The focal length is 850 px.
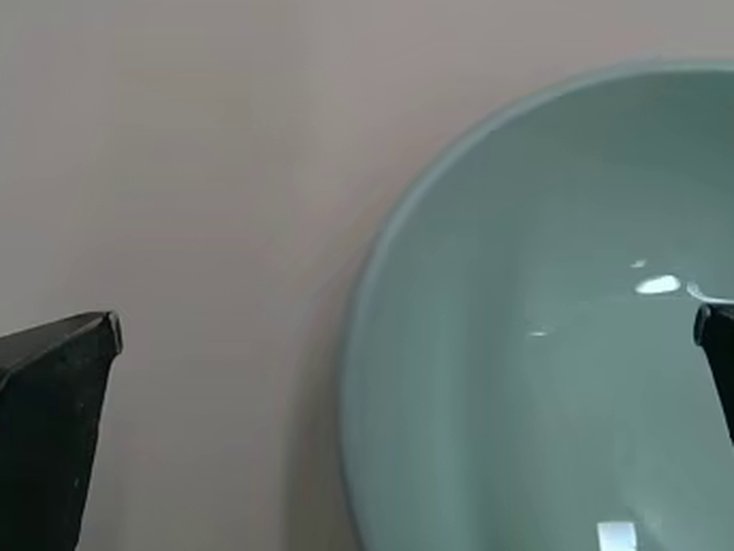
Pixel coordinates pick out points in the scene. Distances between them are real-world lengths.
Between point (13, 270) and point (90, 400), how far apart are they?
0.451 feet

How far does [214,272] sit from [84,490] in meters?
0.13

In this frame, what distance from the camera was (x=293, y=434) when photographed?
192mm

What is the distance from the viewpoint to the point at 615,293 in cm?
18.6

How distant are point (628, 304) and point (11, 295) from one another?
150 mm

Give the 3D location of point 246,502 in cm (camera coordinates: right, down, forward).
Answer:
(-2.6, 5.0, 18.5)

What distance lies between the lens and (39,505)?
0.08 m

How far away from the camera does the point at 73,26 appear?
25.4 centimetres

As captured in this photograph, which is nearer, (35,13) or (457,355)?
(457,355)

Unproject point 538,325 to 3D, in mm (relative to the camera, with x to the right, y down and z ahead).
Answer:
(37, 11, 182)

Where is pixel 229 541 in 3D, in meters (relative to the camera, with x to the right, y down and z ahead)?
(-0.029, 0.057, 0.181)

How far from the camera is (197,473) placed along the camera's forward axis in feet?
0.62

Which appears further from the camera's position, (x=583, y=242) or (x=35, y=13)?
(x=35, y=13)

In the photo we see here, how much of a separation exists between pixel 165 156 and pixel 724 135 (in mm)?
144

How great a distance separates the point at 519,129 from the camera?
0.17m

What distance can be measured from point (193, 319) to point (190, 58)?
86 millimetres

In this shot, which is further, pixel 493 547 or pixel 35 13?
pixel 35 13

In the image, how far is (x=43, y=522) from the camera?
0.08 meters

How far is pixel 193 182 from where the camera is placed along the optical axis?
0.753 feet

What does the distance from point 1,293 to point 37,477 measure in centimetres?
15.2

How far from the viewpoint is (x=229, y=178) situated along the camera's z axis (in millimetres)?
229
